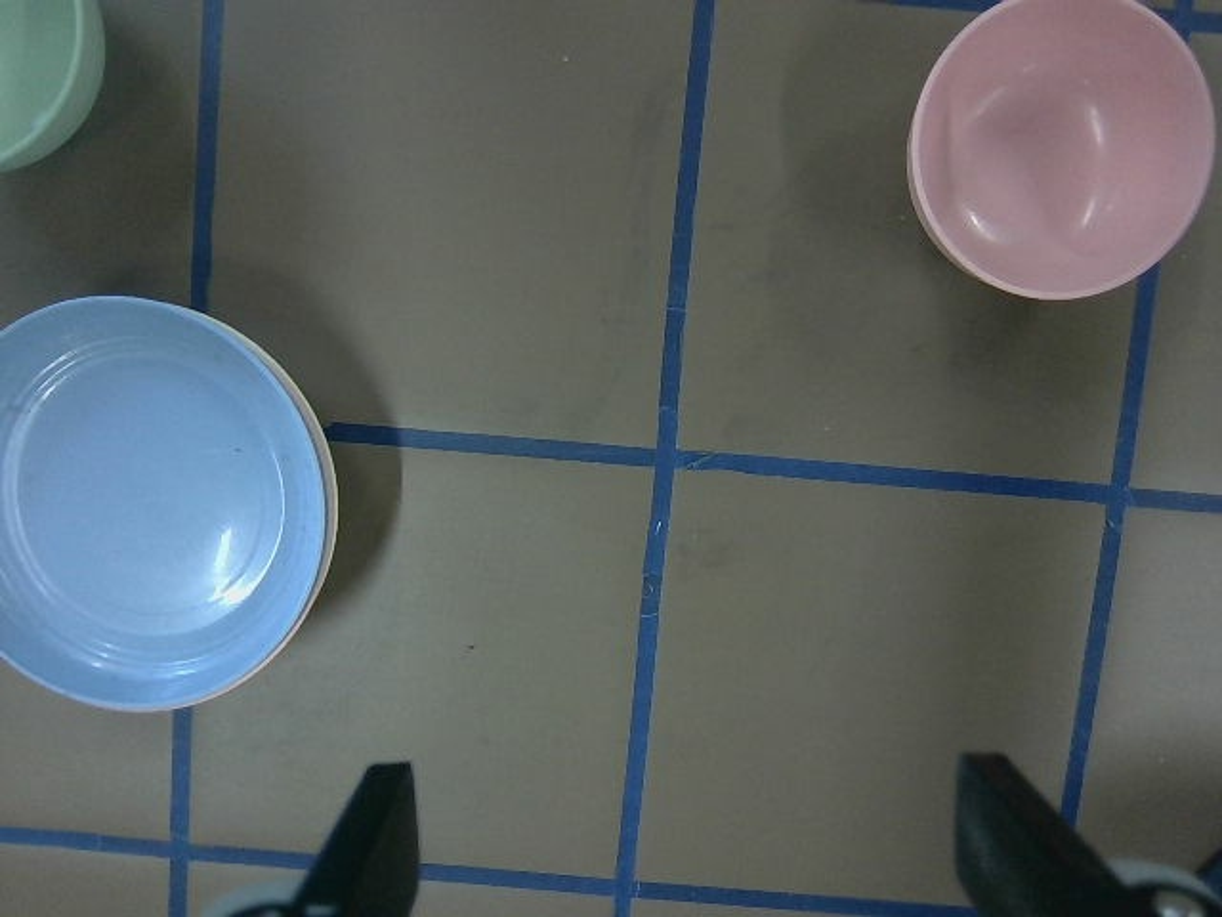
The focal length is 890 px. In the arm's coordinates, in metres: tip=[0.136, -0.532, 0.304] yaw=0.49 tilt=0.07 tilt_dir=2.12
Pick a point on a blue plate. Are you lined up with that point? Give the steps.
Blue plate: pixel (167, 478)
Spot straight below the gripper: (642, 544)
Gap right in the picture ≈ -0.244 m
Gap up in the picture ≈ 0.040 m
Picture right, in the arm's axes = (cos(yaw), sin(yaw)) = (cos(0.49), sin(0.49)) = (0.882, 0.471)
Picture up, in the arm's axes = (-sin(yaw), cos(yaw)) = (-0.471, 0.882)
Move = gap right × picture right + gap up × picture up = -0.244 × (0.882, 0.471) + 0.040 × (-0.471, 0.882) = (-0.234, -0.080) m
New position = tip + move = (0.136, -0.532) + (-0.234, -0.080) = (-0.098, -0.612) m
Distance to move = √((-0.234)² + (-0.080)²) = 0.247 m
Lined up (within 0.02 m)? 0.247 ≥ 0.02, so no
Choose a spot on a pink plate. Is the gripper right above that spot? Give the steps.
Pink plate: pixel (1062, 134)
Spot straight below the gripper: (642, 544)
Gap right in the picture ≈ 0.209 m
Gap up in the picture ≈ 0.201 m
Picture right, in the arm's axes = (cos(yaw), sin(yaw)) = (cos(0.49), sin(0.49)) = (0.882, 0.471)
Picture up, in the arm's axes = (-sin(yaw), cos(yaw)) = (-0.471, 0.882)
Move = gap right × picture right + gap up × picture up = 0.209 × (0.882, 0.471) + 0.201 × (-0.471, 0.882) = (0.090, 0.276) m
New position = tip + move = (0.136, -0.532) + (0.090, 0.276) = (0.226, -0.256) m
Distance to move = √(0.090² + 0.276²) = 0.290 m
Lined up (within 0.02 m)? 0.290 ≥ 0.02, so no
